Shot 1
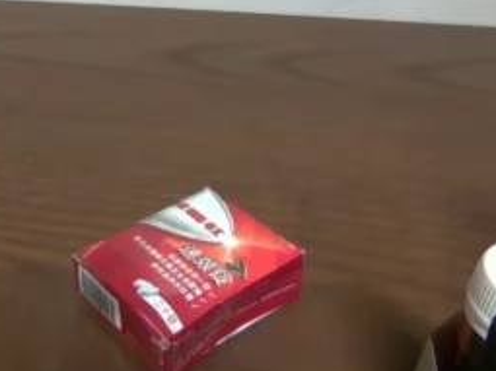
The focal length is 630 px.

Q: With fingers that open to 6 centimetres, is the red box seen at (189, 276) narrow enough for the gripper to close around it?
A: No
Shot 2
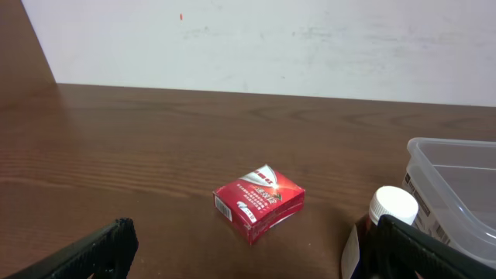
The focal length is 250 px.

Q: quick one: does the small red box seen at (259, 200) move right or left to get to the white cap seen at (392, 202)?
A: right
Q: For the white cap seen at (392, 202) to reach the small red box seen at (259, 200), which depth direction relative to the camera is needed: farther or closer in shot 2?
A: farther
